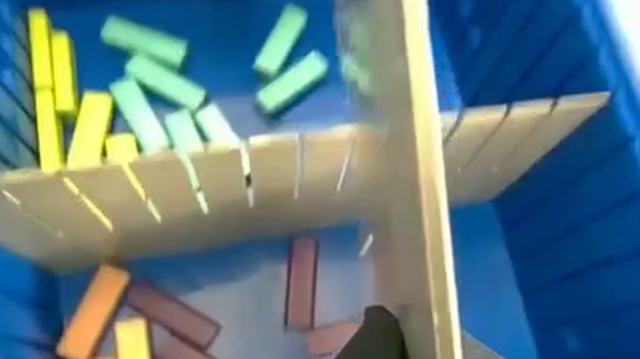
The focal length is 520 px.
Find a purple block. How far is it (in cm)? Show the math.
Pixel: (160, 307)
Edge pixels: (129, 289), (212, 339)
Span in pixels = √((212 - 129)² + (339 - 289)²) = 97 px
Real span ≈ 7.7 cm
Distance = focal length × real span / span in pixels = 520 × 7.7 / 97 = 41.3 cm
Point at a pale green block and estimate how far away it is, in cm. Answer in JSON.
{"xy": [291, 23], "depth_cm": 48.4}
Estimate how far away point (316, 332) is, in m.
0.420
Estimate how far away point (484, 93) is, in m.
0.442
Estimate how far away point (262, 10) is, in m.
0.504
